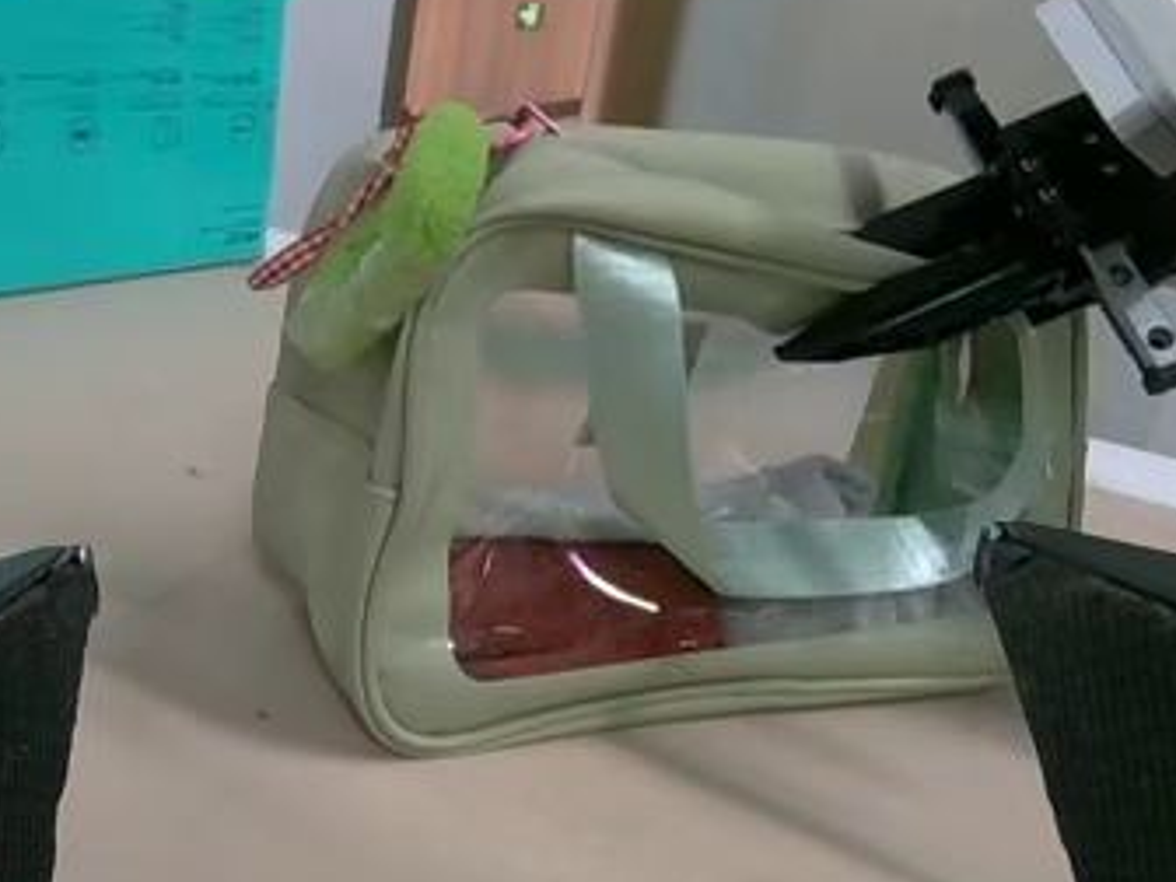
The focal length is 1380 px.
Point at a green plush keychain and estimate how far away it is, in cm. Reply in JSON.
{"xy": [393, 253], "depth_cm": 32.6}
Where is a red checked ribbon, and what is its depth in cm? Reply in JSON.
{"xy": [526, 124], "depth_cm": 35.8}
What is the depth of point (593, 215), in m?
0.339
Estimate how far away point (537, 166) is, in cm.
34.1
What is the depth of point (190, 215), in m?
0.791
